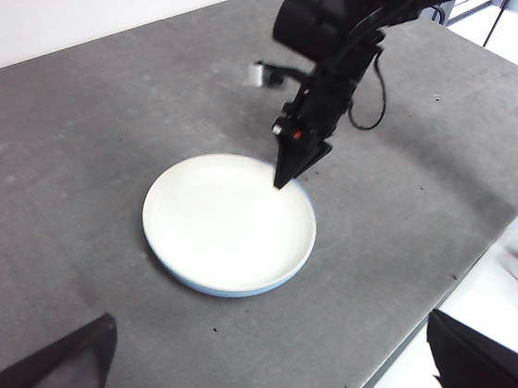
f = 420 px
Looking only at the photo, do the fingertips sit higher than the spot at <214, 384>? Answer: yes
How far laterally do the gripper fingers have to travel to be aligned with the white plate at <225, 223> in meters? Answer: 0.06 m left
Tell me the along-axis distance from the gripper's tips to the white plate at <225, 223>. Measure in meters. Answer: 0.40 m
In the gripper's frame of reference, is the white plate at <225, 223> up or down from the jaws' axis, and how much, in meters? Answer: 0.12 m down
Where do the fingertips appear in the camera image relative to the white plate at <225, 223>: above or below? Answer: below
